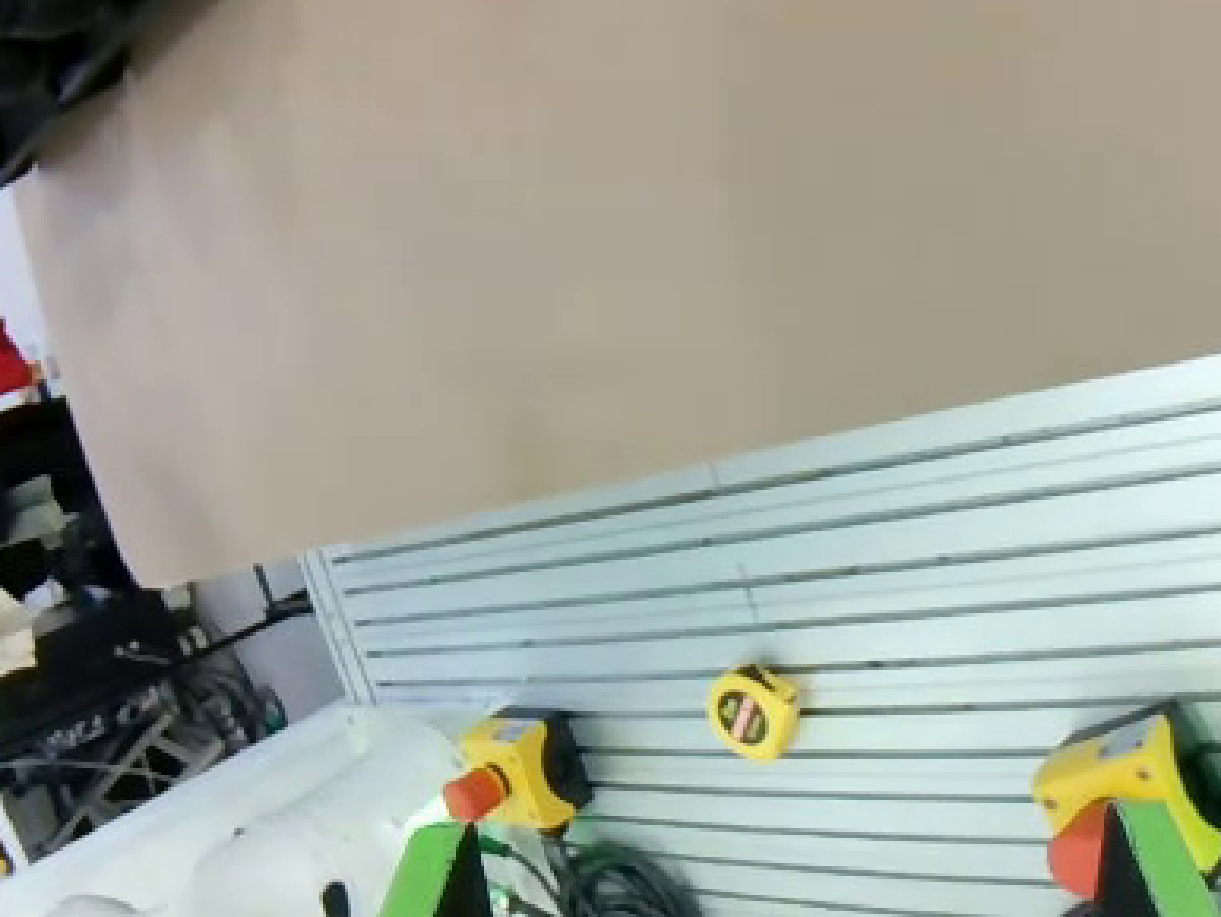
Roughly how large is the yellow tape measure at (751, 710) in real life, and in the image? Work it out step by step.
True span ≈ 6.0 cm
Endpoints: (711, 690), (793, 731)
Span in the image = √((793 − 711)² + (731 − 690)²) = 92 px
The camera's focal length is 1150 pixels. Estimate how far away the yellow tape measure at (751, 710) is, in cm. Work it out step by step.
Distance = focal length × true span ÷ span in the image = 1150 × 6.0 ÷ 92 = 75.0 cm
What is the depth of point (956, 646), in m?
0.644
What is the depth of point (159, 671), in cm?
265.3
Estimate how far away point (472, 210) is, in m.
0.549
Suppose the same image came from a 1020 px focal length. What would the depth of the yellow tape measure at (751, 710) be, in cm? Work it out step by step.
Distance = focal length × true span ÷ span in the image = 1020 × 6.0 ÷ 92 = 66.5 cm
